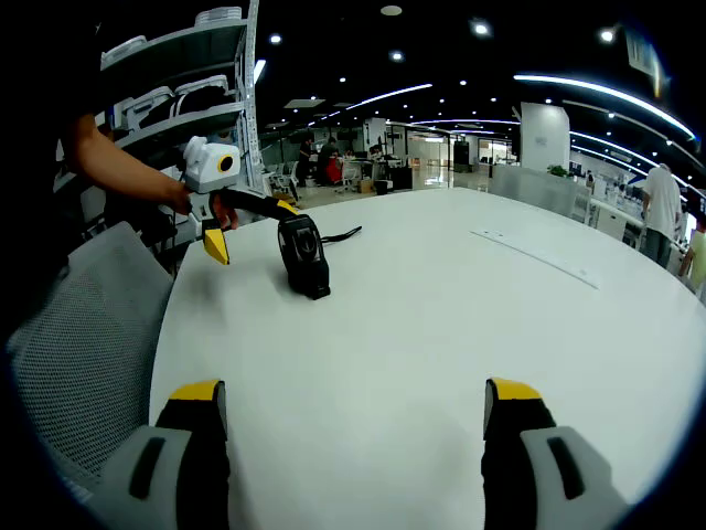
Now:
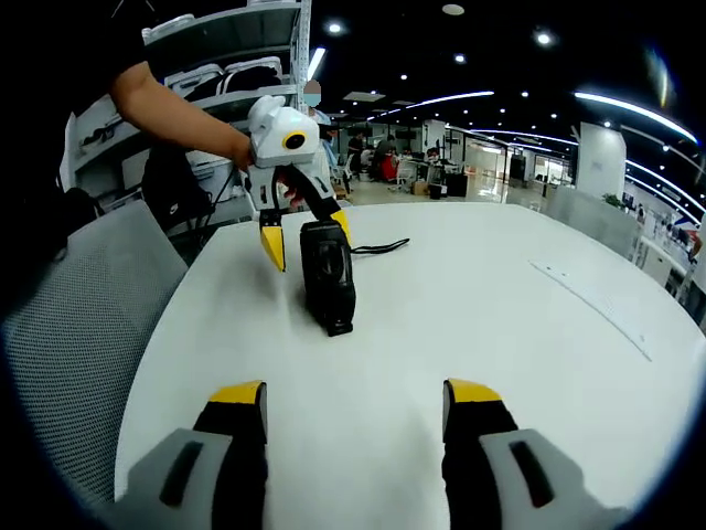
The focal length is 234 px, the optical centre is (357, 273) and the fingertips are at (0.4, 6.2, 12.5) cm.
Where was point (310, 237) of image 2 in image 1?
[289, 228]
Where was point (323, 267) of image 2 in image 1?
[303, 247]
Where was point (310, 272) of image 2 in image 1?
[289, 255]
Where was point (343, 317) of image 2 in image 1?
[321, 283]
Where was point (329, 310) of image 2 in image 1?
[309, 282]
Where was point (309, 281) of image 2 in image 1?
[288, 263]
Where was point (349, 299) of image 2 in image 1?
[323, 270]
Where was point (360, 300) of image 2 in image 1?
[331, 274]
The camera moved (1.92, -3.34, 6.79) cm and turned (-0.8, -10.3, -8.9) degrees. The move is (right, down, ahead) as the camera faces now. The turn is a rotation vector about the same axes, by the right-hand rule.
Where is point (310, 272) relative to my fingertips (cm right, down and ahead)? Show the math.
Same point in image 1: (289, 255)
Lens distortion: small
Without the rotation = (289, 255) rotated by (0.8, 10.3, 8.9) degrees = (336, 246)
Parallax in x = 336 − 310 = 26 px
Pixels from centre = 336 − 357 = -21 px
Depth = (focal length × move right − pixels from centre × move ahead) / parallax = (234 × 1.92 − (-21) × 6.79) / 26 = (449.28 − (-142.59)) / 26 = 591.87 / 26 = 22.8 cm
Right of the camera = (x − centre x) × depth / focal length = (310 − 357) × 22.8 / 234 = -4.6 cm
Down from the camera = (y − centre y) × depth / focal length = (272 − 273) × 22.8 / 234 = -0.1 cm
Offset = (right, down, depth) − fingertips = (-4.6, -0.1, 22.8) − (0.4, 6.2, 12.5) = (-5.0, -6.3, 10.3) cm
If I closed now, would that point be between the fingertips? no
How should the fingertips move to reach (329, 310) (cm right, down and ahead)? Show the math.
Same point in image 1: (309, 282)
Lens distortion: small
Without the rotation = (309, 282) rotated by (0.8, 10.3, 8.9) degrees = (351, 274)
Parallax in y = 274 − 310 = -36 px
Pixels from centre = 274 − 273 = 1 px
Depth = (focal length × move down − pixels from centre × move ahead) / parallax = (234 × (-3.34) − 1 × 6.79) / (-36) = (-781.56 − 6.79) / (-36) = -788.35 / (-36) = 21.9 cm
Right of the camera ≈ -2.7 cm
Down from the camera ≈ 3.6 cm
Offset = (right, down, depth) − fingertips = (-2.7, 3.6, 21.9) − (0.4, 6.2, 12.5) = (-3.1, -2.6, 9.4) cm
If I closed now, would that point be between the fingertips? no
